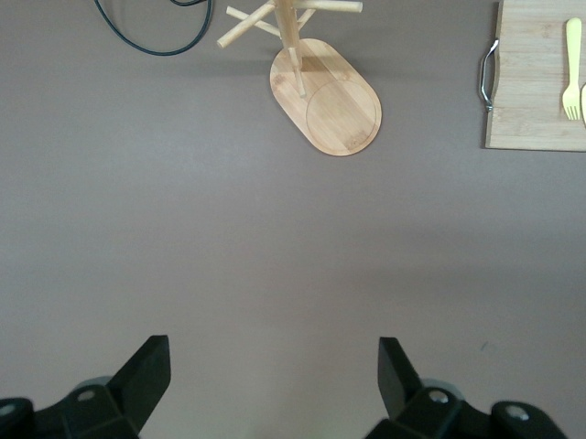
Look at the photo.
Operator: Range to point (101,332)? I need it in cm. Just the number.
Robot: 68.7
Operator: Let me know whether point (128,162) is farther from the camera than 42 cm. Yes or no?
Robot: Yes.
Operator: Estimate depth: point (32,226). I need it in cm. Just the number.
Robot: 67.0
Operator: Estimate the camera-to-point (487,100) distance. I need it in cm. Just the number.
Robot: 59.8
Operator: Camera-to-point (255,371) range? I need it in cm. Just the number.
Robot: 67.9
